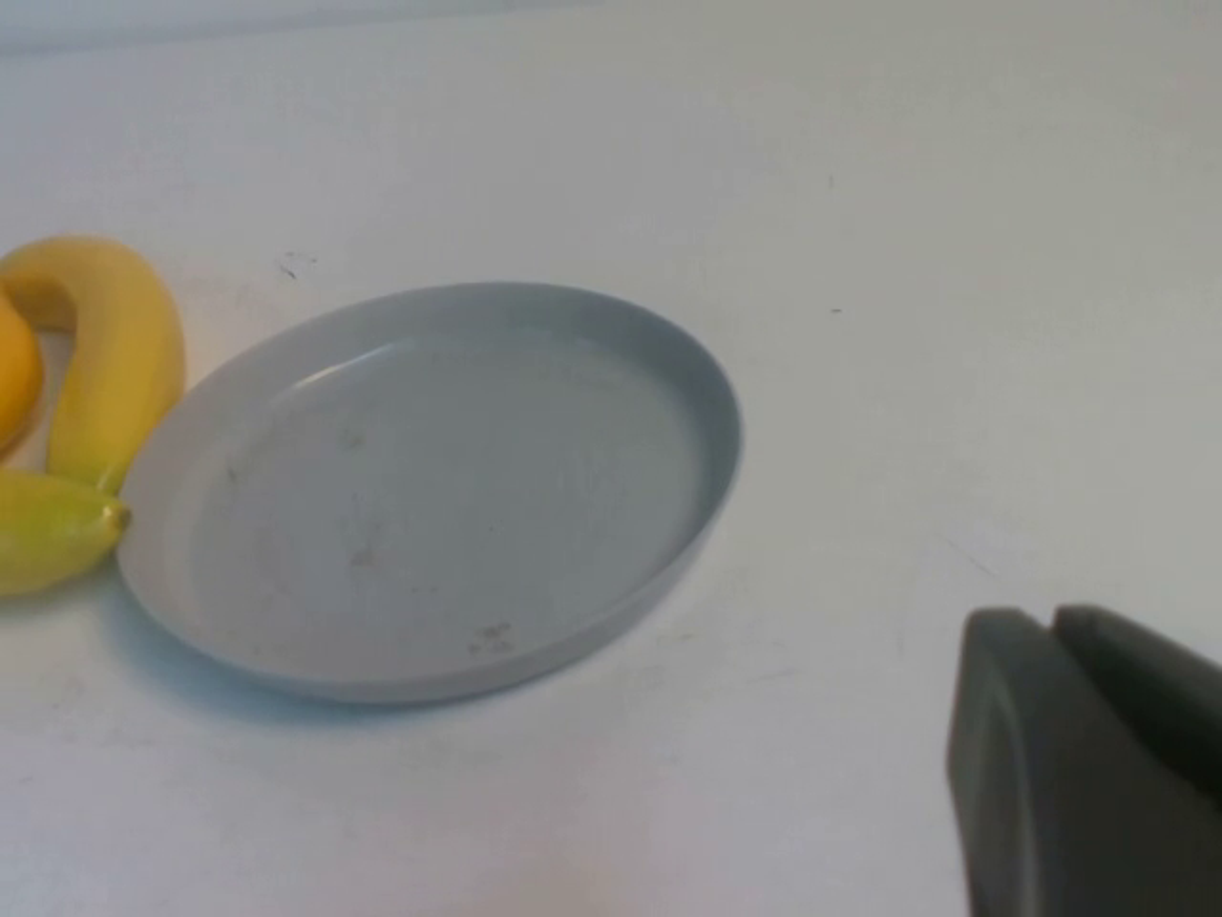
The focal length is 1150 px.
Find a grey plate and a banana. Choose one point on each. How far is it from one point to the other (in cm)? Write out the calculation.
Grey plate: pixel (428, 488), depth ≈ 36.5 cm
Banana: pixel (115, 362), depth ≈ 38.1 cm
Offset in the image plane ≈ 11.2 cm
Depth offset = 38.1 − 36.5 = 1.6 cm
Straight-line distance = √(offset in the image plane² + depth offset²) = √(11.2² + 1.6²) = 11.3 cm
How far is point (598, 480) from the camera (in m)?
0.359
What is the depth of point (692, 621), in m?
0.313
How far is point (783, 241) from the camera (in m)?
0.468
